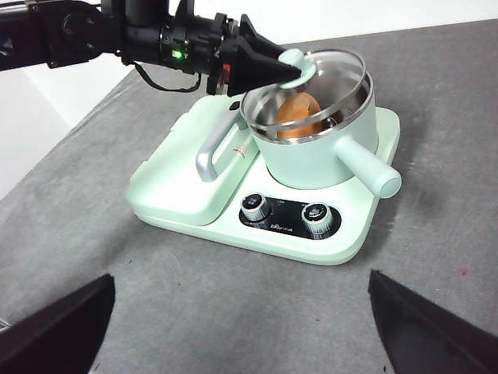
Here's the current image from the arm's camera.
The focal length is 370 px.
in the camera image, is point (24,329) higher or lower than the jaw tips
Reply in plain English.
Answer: In the camera image, point (24,329) appears lower than the jaw tips.
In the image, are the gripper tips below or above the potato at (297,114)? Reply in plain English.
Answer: In the image, the gripper tips are below the potato at (297,114).
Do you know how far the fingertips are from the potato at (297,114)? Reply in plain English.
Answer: That's about 356 millimeters.
